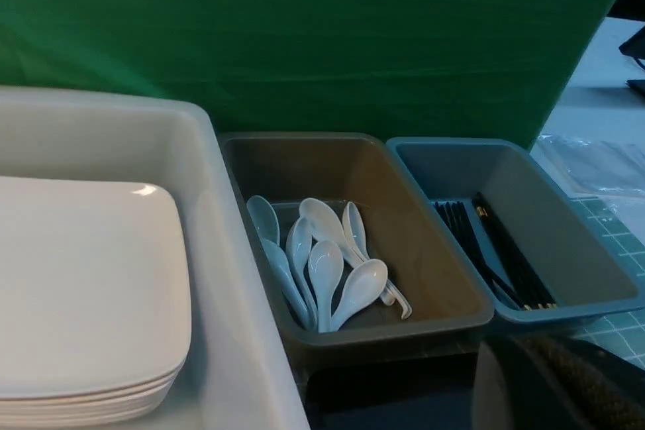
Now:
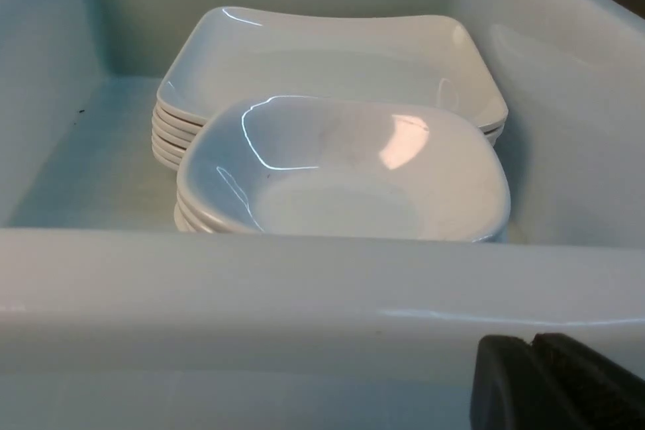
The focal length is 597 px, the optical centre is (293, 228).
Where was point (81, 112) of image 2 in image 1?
out of view
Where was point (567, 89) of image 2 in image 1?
[228, 348]
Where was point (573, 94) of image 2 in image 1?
[231, 355]
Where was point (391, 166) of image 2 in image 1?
out of view
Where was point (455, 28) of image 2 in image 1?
[168, 202]
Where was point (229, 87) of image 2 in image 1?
out of view
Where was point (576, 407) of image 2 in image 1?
on the gripper
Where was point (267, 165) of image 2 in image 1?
out of view
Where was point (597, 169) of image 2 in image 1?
out of view
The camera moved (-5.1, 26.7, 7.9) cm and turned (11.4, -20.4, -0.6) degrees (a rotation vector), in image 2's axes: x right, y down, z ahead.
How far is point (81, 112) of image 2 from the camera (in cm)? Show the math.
In image 1: out of view, so can't triangulate
Depth ~ 53.0 cm
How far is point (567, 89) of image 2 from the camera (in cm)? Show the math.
In image 1: (228, 348)
Lens distortion: small
With the camera's turn undone = (228, 348) rotated by (-11.4, 20.4, 0.6) degrees = (445, 485)
Parallax in y = 485 - 89 = 396 px
Pixels from centre = 485 - 228 = 257 px
Depth = (focal length * move down - pixels from centre * move ahead) / parallax = (597 * 26.7 - 257 * 7.9) / 396 = (15939.9 - 2030.3) / 396 = 13909.6 / 396 = 35.1 cm
